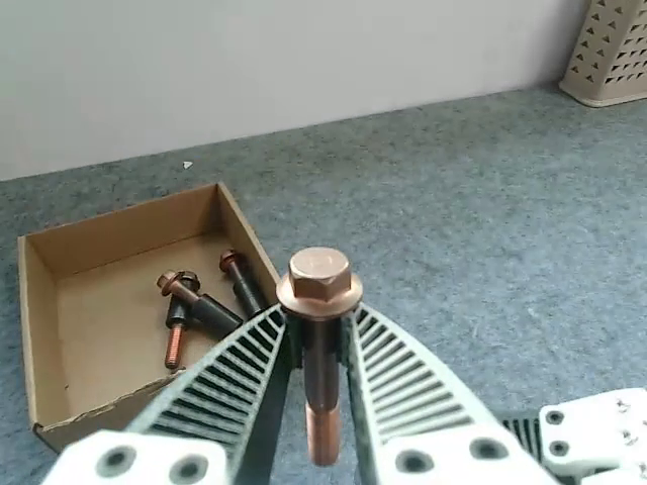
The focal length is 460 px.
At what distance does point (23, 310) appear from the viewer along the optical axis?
0.920ft

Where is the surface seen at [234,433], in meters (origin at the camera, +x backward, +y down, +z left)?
(-0.085, 0.036, 0.017)

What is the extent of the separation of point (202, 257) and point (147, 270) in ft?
0.145

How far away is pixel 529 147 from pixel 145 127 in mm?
419

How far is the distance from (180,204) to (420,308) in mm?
206

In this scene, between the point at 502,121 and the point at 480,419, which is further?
the point at 502,121

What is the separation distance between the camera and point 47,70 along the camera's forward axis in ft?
1.288

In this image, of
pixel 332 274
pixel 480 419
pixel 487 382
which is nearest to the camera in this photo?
pixel 480 419

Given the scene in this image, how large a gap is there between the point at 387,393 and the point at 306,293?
0.109 feet

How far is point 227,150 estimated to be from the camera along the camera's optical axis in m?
0.496

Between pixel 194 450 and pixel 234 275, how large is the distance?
0.900 feet

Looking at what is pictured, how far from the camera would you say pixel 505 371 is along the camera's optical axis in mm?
319

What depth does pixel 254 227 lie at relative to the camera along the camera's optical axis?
411 millimetres

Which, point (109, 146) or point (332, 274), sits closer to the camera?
point (332, 274)

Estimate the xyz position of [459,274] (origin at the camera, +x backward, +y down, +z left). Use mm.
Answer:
(-382, 28, -113)

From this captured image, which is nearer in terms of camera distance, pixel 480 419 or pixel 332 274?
pixel 480 419

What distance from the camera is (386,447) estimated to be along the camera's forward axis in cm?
7.6

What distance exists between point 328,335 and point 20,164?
443 mm

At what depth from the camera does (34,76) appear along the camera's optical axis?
39.2 centimetres

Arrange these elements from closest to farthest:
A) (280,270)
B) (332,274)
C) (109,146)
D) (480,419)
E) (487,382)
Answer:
(480,419) < (332,274) < (487,382) < (280,270) < (109,146)

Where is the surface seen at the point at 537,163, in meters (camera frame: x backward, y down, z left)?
(-0.502, -0.086, -0.233)

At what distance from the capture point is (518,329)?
344 millimetres

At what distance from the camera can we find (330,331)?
4.63 inches
